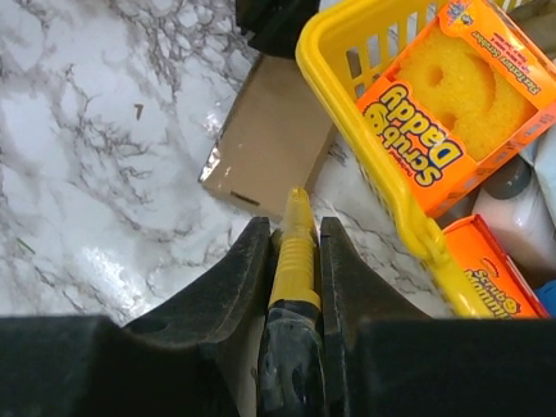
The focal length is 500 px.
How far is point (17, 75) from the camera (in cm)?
58.4
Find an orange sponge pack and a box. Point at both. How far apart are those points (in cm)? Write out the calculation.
Orange sponge pack: pixel (470, 91), depth ≈ 33.5 cm
Box: pixel (441, 172), depth ≈ 34.1 cm
Offset across the image ≈ 5.7 cm
Depth offset = 34.1 - 33.5 = 0.6 cm
Distance = sqrt(offset across the image^2 + depth offset^2) = sqrt(5.7^2 + 0.6^2) = 5.7 cm
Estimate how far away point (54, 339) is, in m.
0.034
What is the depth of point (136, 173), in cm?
53.8
